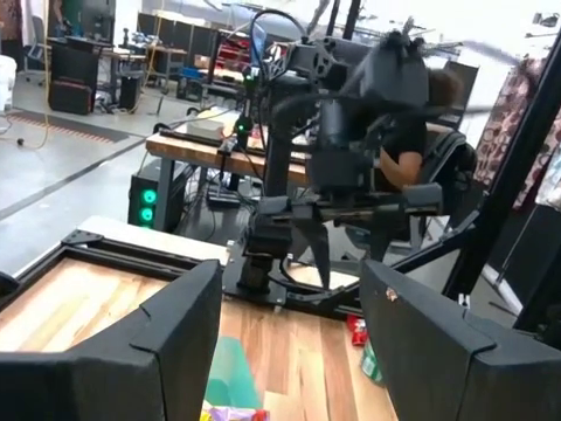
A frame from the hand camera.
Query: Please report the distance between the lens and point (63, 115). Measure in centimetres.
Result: Roughly 498.1 centimetres from the viewpoint.
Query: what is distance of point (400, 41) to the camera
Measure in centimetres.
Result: 34.3 centimetres or so.
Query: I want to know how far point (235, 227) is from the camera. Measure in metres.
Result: Around 2.662 metres.
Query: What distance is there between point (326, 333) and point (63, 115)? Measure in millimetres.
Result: Somewhere around 5481 millimetres.
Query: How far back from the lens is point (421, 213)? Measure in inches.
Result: The depth is 14.2 inches.
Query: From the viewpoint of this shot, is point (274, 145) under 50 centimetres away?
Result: no
